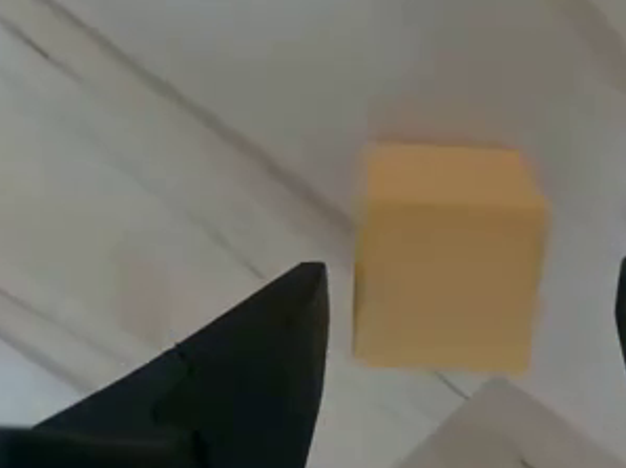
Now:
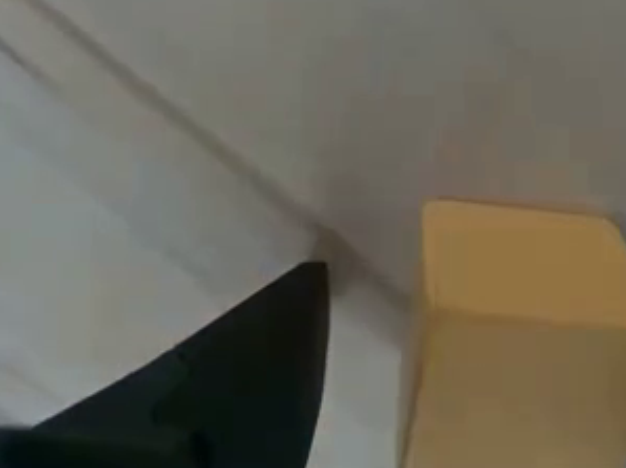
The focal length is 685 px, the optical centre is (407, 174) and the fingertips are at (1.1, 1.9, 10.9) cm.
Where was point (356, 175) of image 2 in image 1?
[312, 127]
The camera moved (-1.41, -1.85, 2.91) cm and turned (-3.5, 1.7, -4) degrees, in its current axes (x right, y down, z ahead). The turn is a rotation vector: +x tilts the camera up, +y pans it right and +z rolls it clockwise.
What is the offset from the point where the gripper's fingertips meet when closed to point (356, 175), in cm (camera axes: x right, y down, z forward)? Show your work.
Same point in image 1: (312, 127)
Lens distortion: small
Without the rotation = (312, 127) rotated by (3.5, -1.7, 4) degrees = (296, 77)
Shift in y = 77 - 175 = -98 px
Pixels from centre = 77 - 174 = -97 px
Depth = (focal length * move down - pixels from centre * move ahead) / shift = (685 * (-1.85) - (-97) * 2.91) / (-98) = (-1267.25 - (-282.27)) / (-98) = -984.98 / (-98) = 10.1 cm
Right of the camera = (x - centre x) * depth / focal length = (356 - 407) * 10.1 / 685 = -0.8 cm
Down from the camera = (y - centre y) * depth / focal length = (175 - 174) * 10.1 / 685 = 0.0 cm
Offset = (right, down, depth) - fingertips = (-0.8, 0.0, 10.1) - (1.1, 1.9, 10.9) = (-1.9, -1.9, -0.8) cm
Would closing now pinch that exact spot? no
